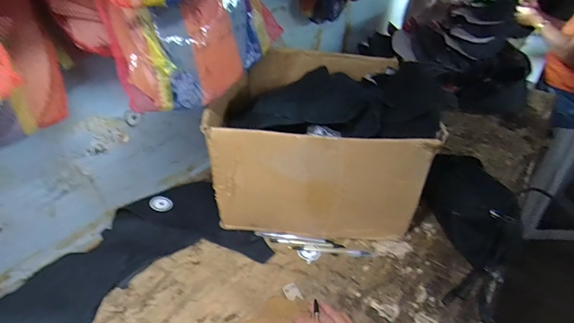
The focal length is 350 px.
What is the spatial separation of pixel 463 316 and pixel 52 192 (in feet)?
2.25

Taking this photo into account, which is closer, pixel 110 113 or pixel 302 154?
pixel 302 154

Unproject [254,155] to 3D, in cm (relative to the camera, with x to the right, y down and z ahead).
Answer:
(-5.0, -0.9, 52.7)

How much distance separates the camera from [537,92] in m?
1.12

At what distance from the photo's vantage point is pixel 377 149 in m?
0.50

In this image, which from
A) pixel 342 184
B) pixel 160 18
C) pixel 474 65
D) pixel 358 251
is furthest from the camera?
pixel 474 65

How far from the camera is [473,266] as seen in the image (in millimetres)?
596

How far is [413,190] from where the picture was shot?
571 mm

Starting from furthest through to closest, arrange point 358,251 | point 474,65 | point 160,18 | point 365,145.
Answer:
point 474,65
point 358,251
point 365,145
point 160,18

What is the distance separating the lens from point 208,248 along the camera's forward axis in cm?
63.0

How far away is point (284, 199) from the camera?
0.58 m

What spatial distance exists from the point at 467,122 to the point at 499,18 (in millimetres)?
378

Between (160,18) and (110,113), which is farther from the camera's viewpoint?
(110,113)

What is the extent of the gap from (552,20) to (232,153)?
4.450 ft

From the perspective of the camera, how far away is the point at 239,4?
52.8 centimetres

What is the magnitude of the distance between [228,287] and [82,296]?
227 mm

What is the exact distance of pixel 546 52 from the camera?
1377 mm

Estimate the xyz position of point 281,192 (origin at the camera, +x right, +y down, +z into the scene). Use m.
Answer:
(-0.010, 0.050, 0.571)

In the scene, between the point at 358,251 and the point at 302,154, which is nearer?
the point at 302,154

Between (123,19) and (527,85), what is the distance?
4.161 ft

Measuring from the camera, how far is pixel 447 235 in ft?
2.13

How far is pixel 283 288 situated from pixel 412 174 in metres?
0.28

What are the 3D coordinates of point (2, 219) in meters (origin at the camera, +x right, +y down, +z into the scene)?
(-0.436, 0.089, 0.524)
